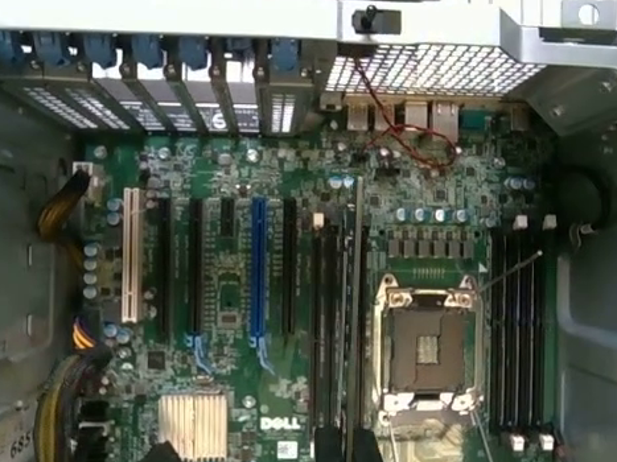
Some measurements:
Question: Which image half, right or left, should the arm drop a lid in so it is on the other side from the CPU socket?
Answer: left

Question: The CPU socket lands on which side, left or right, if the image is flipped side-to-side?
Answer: left

